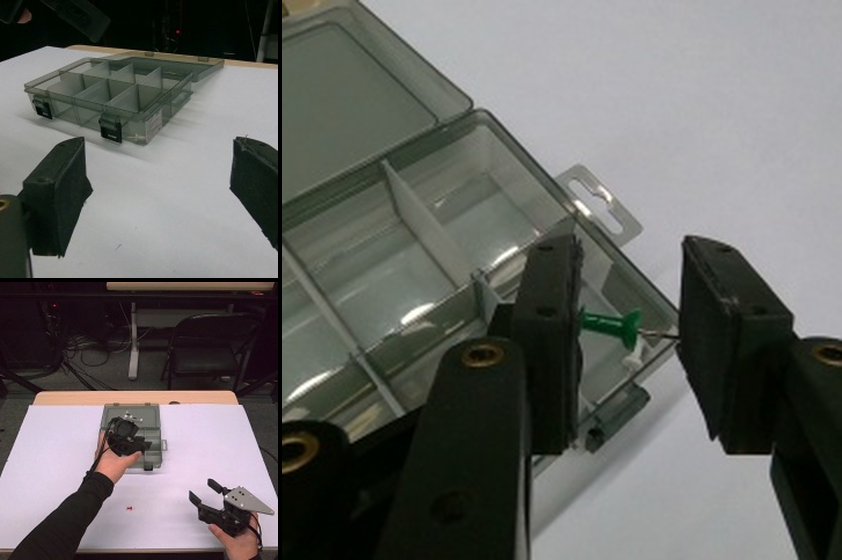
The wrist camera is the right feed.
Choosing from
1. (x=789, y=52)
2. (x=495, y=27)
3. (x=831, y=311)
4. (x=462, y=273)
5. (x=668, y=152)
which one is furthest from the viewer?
(x=789, y=52)

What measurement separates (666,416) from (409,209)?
137mm

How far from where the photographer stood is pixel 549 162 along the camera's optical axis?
26.0 cm

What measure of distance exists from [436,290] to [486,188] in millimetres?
58

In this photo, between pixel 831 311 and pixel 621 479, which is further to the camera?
pixel 831 311

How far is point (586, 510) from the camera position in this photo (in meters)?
0.193

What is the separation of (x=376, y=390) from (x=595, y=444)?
8.7 centimetres

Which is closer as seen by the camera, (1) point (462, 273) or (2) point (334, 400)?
(2) point (334, 400)

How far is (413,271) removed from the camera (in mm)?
226

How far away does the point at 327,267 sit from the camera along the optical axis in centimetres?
22.3

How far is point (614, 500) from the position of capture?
7.67 inches

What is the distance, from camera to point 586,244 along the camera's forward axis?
210 mm

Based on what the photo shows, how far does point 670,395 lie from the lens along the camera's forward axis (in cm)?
21.5

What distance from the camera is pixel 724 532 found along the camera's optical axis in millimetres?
193

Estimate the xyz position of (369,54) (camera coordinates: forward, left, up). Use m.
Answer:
(0.263, 0.097, 0.114)

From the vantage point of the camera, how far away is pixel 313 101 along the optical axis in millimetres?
250

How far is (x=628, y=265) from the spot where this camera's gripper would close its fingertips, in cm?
8.6

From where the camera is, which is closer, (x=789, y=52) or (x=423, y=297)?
(x=423, y=297)

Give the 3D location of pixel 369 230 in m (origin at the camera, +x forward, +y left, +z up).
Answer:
(0.232, 0.085, 0.022)

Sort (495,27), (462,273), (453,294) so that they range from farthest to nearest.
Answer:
(495,27) > (462,273) > (453,294)

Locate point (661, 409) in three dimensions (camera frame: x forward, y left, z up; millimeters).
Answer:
(212, -42, -55)

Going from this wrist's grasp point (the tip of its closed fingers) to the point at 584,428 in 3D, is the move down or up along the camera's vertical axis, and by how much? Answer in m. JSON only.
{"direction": "down", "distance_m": 0.056}

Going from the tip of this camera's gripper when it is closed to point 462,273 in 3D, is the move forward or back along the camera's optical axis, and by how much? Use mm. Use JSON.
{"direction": "forward", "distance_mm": 98}

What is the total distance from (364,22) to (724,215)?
21.2 cm

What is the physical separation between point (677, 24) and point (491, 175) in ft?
0.555

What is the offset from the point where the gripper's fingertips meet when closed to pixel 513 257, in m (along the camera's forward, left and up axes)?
(0.092, 0.031, 0.004)

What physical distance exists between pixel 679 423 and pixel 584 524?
55 millimetres
